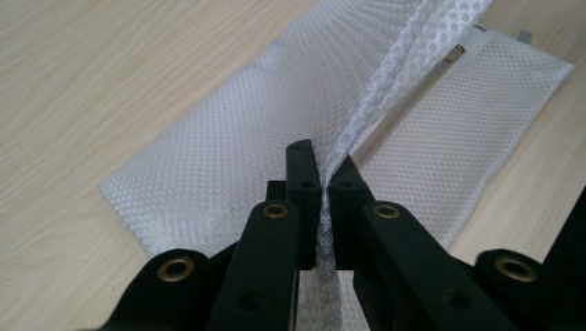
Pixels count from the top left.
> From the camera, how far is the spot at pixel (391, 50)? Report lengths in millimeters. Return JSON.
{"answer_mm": 116}
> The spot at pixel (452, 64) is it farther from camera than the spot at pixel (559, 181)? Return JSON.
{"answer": true}
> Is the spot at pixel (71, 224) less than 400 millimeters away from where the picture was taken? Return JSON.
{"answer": true}
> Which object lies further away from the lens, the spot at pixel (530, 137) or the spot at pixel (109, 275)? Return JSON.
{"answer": "spot at pixel (530, 137)"}
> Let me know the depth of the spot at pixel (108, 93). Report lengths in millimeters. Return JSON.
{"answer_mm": 243}
